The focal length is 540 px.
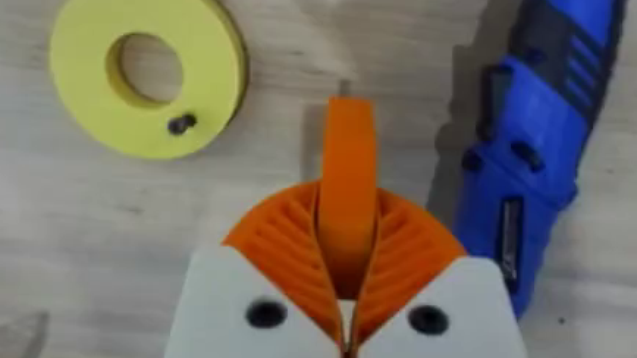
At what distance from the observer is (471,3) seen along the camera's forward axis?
24.1 centimetres

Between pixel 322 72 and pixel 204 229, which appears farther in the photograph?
pixel 204 229

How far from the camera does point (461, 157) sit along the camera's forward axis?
274mm

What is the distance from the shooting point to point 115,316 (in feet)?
1.082

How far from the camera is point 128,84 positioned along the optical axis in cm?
26.4

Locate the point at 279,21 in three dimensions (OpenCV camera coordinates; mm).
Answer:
(-18, -74, 250)

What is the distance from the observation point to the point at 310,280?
0.525ft

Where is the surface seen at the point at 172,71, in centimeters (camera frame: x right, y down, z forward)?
(-7.1, -5.3, 26.1)

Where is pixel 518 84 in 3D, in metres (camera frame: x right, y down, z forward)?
(0.084, -0.040, 0.223)

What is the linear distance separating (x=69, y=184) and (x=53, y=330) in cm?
10.6

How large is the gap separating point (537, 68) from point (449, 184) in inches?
3.22

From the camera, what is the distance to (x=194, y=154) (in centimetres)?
28.2

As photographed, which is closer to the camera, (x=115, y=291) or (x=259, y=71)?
(x=259, y=71)

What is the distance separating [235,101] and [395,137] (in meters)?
0.082

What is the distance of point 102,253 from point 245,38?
0.152 meters

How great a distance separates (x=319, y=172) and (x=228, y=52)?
7.9cm

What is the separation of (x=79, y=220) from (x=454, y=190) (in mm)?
206

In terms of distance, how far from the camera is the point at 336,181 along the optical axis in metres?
0.183

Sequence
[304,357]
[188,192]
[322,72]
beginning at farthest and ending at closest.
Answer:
[188,192]
[322,72]
[304,357]

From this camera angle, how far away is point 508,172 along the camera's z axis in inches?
9.25

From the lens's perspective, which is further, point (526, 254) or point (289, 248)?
point (526, 254)

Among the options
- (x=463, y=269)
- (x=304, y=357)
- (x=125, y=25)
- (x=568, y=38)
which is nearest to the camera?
(x=304, y=357)

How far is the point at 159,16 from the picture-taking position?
0.775 ft
